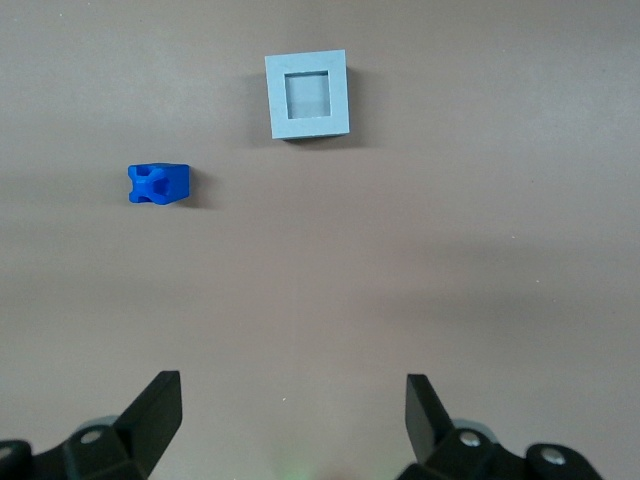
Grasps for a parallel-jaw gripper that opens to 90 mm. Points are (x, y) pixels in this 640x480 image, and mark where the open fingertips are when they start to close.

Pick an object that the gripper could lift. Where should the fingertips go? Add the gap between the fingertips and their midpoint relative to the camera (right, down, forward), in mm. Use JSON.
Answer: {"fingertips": [[149, 149], [150, 215]], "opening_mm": 82, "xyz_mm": [-219, -72, 481]}

